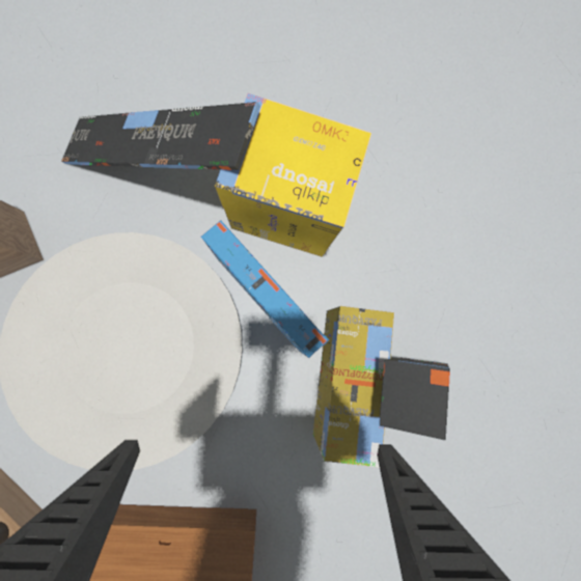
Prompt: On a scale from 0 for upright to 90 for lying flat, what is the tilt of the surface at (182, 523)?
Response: roughly 2 degrees

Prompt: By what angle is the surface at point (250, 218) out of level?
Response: roughly 90 degrees

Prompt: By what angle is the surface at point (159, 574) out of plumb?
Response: roughly 90 degrees

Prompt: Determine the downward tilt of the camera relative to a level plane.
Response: roughly 83 degrees

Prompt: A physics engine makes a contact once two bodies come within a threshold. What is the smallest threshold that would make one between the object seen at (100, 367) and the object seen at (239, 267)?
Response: roughly 9 mm

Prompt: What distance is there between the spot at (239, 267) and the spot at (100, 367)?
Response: roughly 166 mm

